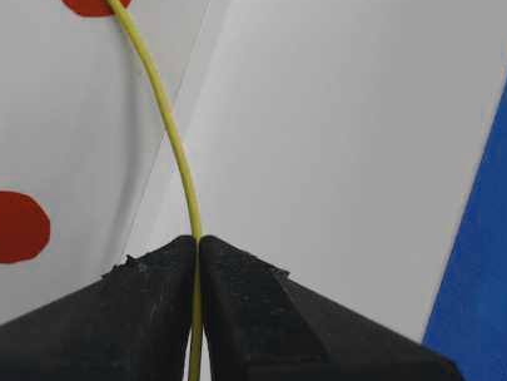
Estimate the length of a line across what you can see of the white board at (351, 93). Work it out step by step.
True size ~ 7.7 cm
Edges: (217, 49), (485, 137)
Size in the image = sqrt((485 - 217)**2 + (137 - 49)**2) = 282 px
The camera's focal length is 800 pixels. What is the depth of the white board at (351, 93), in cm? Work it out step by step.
Distance = focal length * true size / size in the image = 800 * 7.7 / 282 = 21.8 cm
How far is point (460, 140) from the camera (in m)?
0.21
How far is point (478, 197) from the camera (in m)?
0.22
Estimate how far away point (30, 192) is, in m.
0.18
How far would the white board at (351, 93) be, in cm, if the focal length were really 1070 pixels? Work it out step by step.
Distance = focal length * true size / size in the image = 1070 * 7.7 / 282 = 29.2 cm
